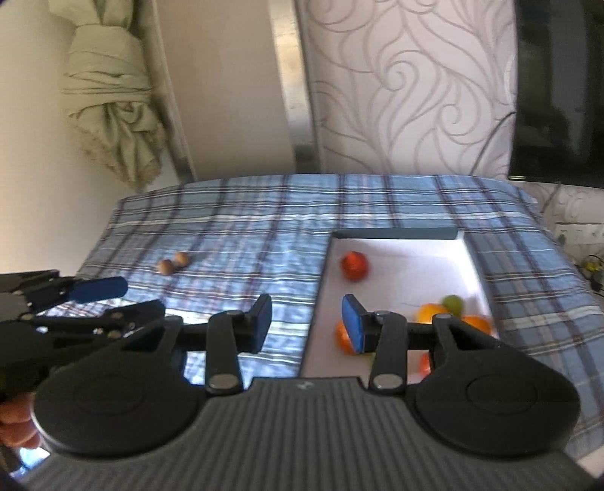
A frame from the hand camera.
Q: gripper aperture needed for the red fruit at column 355, row 264 in millimeters?
A: 31 mm
Q: What depth does the camera see the green fruit at column 452, row 302 at in millimeters?
A: 241 mm
Q: How far from the camera would you say the red fruit at column 355, row 264 is in millimeters?
A: 312 mm
Q: From the white tray at column 412, row 273, how far is the green fruit at column 452, row 302 in millimeters?
A: 79 mm
